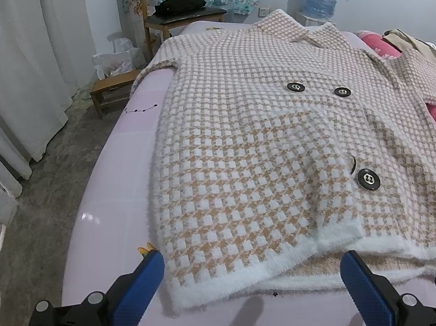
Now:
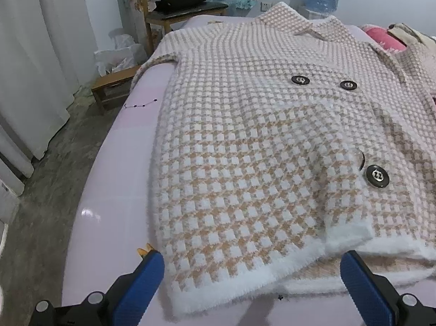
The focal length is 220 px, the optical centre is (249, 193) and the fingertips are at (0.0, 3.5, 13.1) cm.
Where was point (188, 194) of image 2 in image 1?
[188, 196]
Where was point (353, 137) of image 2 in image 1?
[346, 142]
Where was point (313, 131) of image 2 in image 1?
[306, 137]
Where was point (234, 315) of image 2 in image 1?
[230, 311]
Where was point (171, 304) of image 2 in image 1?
[170, 299]
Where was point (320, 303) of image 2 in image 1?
[313, 300]
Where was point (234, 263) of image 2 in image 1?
[231, 260]
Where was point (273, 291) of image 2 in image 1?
[268, 287]
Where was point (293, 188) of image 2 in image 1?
[287, 190]
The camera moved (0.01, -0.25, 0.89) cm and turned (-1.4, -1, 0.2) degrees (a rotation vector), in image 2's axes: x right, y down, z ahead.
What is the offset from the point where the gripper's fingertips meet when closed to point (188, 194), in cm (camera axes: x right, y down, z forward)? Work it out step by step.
In image 1: (188, 196)
Lens distortion: small
With the camera's turn undone = (188, 196) rotated by (1.4, 1, -0.2) degrees = (192, 191)
Disparity in x = 192 - 188 = 4 px, too small to triangulate
Depth by eye: about 15.0 cm
Right of the camera = (x - centre x) * depth / focal length = (188 - 249) * 15.0 / 220 = -4.2 cm
Down from the camera = (y - centre y) * depth / focal length = (194 - 193) * 15.0 / 220 = 0.1 cm
Offset = (right, down, depth) - fingertips = (-4.2, 0.1, 15.0) - (0.0, 3.5, 13.1) = (-4.2, -3.4, 1.9) cm
Between the fingers? no
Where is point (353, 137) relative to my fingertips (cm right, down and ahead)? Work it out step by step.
In image 1: (346, 142)
Lens distortion: too large to triangulate
Depth by eye: about 18.5 cm
Right of the camera: about 9.8 cm
Down from the camera: about -5.3 cm
Offset = (right, down, depth) - fingertips = (9.8, -5.3, 18.5) - (0.0, 3.5, 13.1) = (9.8, -8.8, 5.4) cm
Between the fingers? no
